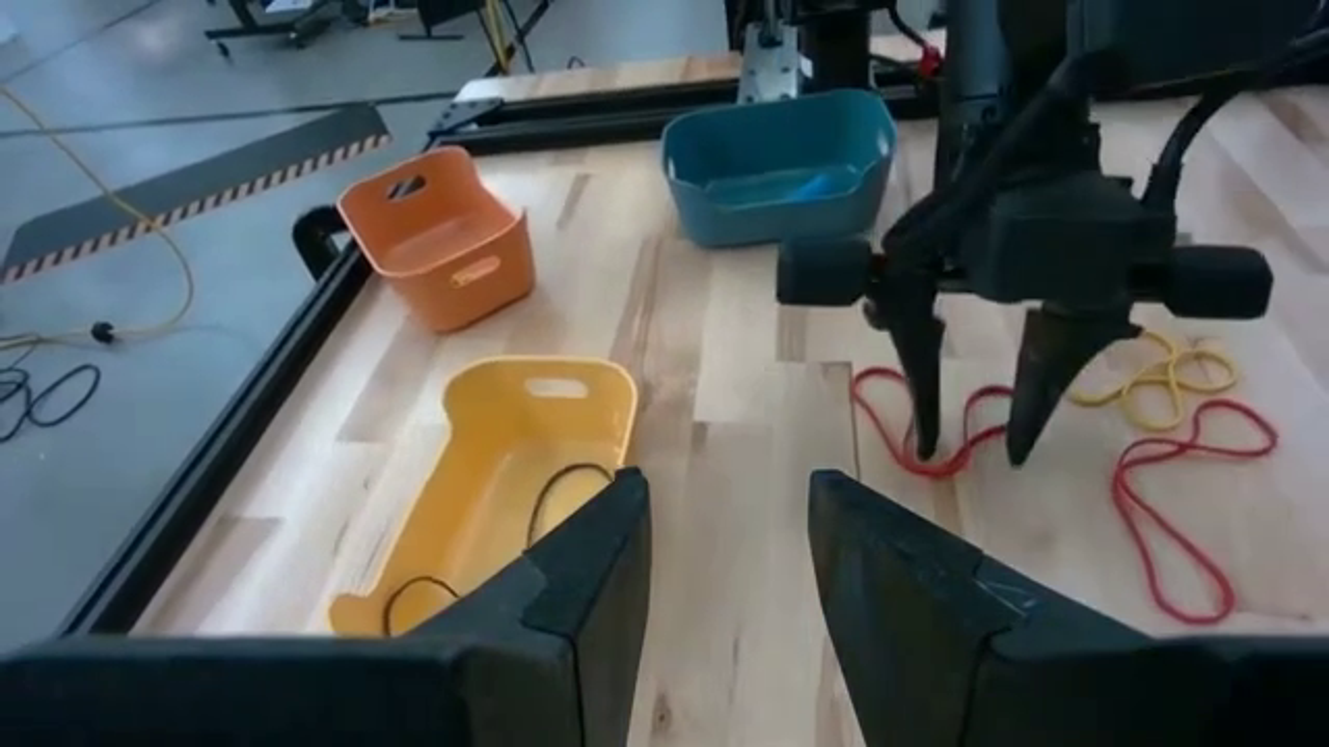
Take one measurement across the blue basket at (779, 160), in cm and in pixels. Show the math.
True size: about 15.8 cm
Opposite edges: (666, 177), (890, 161)
Apparent size = sqrt((890 - 666)^2 + (177 - 161)^2) = 225 px
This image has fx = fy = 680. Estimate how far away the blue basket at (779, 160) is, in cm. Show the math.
Depth = focal length * true size / apparent size = 680 * 15.8 / 225 = 47.8 cm
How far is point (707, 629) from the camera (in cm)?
29.1
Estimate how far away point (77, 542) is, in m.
1.53
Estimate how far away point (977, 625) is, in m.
0.06
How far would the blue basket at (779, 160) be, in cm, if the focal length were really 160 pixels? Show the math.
Depth = focal length * true size / apparent size = 160 * 15.8 / 225 = 11.2 cm
